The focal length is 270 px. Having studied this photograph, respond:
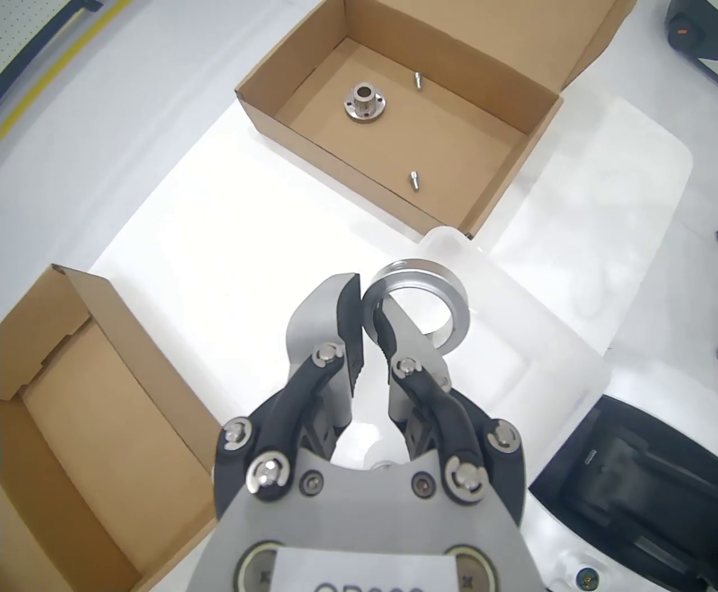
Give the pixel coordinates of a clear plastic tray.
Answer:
(538,359)

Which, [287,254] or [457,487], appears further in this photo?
[287,254]

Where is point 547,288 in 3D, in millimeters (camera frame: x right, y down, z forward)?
(233, -11, 311)

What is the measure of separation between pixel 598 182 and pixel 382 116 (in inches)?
11.54

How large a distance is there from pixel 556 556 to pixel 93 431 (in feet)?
2.611

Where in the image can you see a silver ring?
(415,303)

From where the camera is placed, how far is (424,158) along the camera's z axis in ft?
1.084

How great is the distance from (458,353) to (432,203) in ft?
0.590

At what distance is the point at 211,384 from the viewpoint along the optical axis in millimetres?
306

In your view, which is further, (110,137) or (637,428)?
(110,137)

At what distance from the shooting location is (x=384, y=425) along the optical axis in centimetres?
29.4

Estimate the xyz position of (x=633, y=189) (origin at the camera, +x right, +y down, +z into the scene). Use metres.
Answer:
(0.373, -0.143, 0.325)

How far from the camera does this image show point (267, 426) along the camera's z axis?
0.231 feet

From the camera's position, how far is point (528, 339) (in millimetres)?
301

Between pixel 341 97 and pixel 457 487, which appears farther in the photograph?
pixel 341 97

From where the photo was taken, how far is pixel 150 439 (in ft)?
0.986

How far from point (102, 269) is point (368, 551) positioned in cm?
43.7

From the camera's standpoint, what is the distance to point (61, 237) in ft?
2.899

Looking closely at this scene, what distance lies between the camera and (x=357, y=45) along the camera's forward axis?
0.355 m
